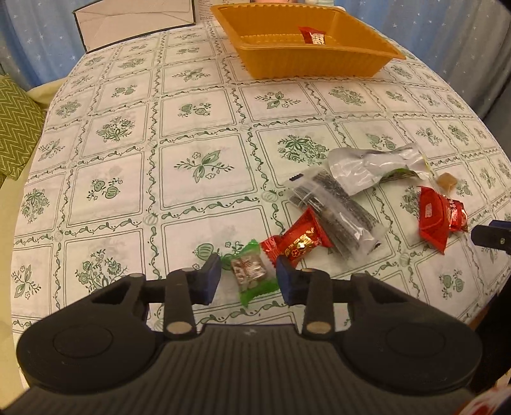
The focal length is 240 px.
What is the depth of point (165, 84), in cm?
28.9
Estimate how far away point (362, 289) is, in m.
0.080
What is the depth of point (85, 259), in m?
0.166
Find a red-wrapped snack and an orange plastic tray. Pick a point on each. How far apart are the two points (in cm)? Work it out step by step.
Red-wrapped snack: at (306, 234), depth ≈ 16.9 cm
Orange plastic tray: at (263, 32), depth ≈ 36.7 cm
Gap across the image ≈ 34.3 cm
Depth gap = 36.7 - 16.9 = 19.8 cm
Straight-line distance = √(gap across the image² + depth gap²) = √(34.3² + 19.8²) = 39.6 cm
